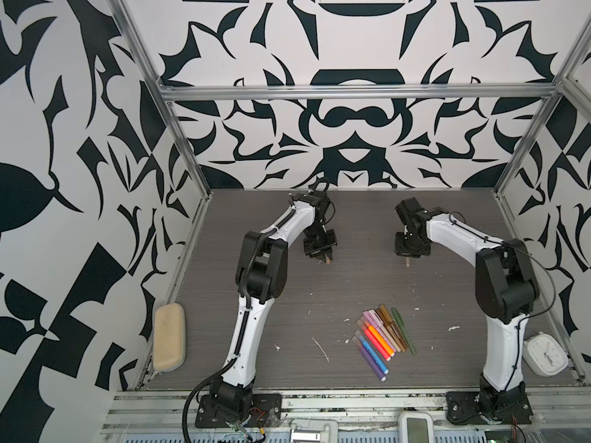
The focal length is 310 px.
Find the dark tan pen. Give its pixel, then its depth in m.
(385, 311), 0.905 m
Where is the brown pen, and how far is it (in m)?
(377, 310), 0.908 m
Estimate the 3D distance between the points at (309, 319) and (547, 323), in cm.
68.9
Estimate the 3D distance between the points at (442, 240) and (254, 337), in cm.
45.7
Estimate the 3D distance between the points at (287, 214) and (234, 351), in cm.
31.3
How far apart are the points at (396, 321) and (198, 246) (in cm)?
70.6
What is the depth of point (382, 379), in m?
0.791
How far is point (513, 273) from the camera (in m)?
0.601
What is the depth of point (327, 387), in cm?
78.9
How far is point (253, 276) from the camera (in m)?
0.635
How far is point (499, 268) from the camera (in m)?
0.544
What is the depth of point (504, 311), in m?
0.548
